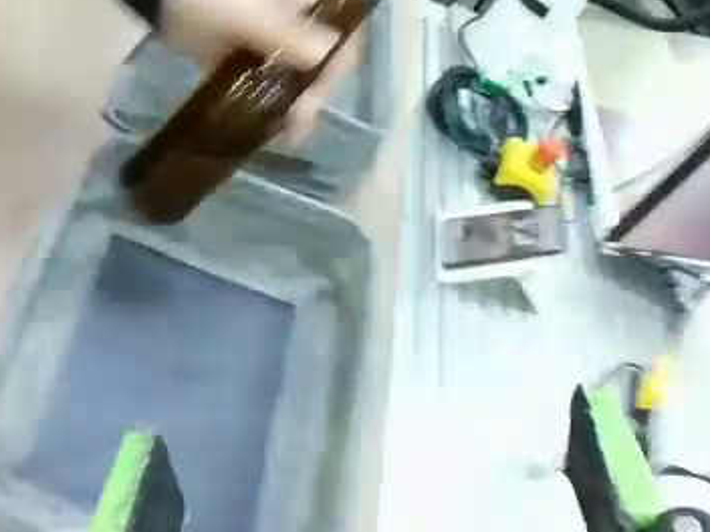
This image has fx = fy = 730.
Prompt: How far off is the surface at <515, 369> from the surface at <372, 335> (inches)? A rough figure will do.
Response: That's roughly 15 inches.

Prompt: depth from camera for the surface at <515, 369>
In inches, please. A rough figure will do.
Response: The surface at <515, 369> sits about 33 inches away.

Prompt: Which of the surface at <428, 127> and the surface at <372, 335> is at the greater distance from the camera?
Response: It would be the surface at <428, 127>.

Prompt: What is the true 3D distance from the surface at <414, 496> to the surface at <160, 325> (inches)? A rough figure will do.
Response: 13 inches

Prompt: In the actual world, the surface at <513, 474> is how far from the surface at <428, 127> (inches)? A rough figure will do.
Response: Around 20 inches, point to point.

Prompt: is the surface at <160, 325> behind the surface at <414, 496> depth-wise
Write 1 for yes and 0 for no.
Response: 0

Prompt: Find the distance between the surface at <513, 474> and the camera. In inches, please. A rough figure will do.
Response: Its depth is about 29 inches.

Prompt: Find the depth of the surface at <21, 129>. In inches, please. A rough figure will do.
Response: It's about 21 inches away.

